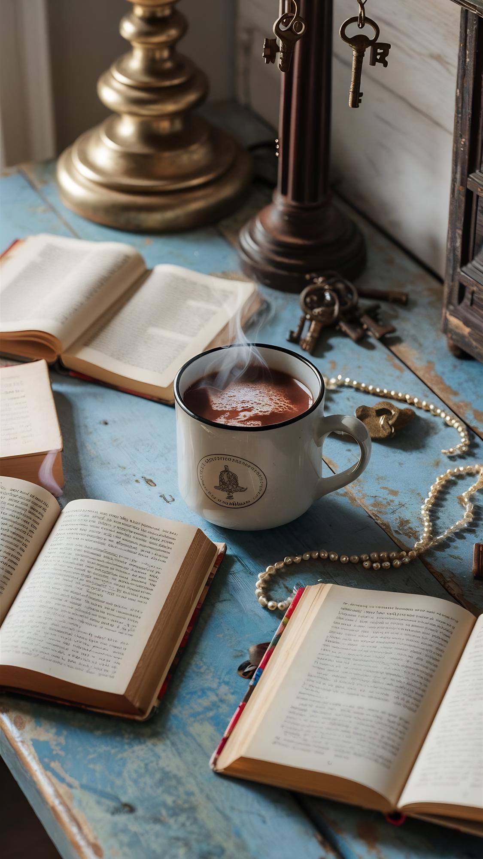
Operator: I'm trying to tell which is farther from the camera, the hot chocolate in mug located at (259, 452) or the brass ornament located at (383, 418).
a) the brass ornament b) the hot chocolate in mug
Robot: a
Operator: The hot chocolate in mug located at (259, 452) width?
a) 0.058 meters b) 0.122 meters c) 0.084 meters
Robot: b
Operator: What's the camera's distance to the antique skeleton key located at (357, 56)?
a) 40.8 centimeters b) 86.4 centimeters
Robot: b
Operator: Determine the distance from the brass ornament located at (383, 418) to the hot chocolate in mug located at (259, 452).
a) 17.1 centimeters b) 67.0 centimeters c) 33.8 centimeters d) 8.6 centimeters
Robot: a
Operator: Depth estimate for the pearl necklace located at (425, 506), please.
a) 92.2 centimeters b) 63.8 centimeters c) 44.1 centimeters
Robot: a
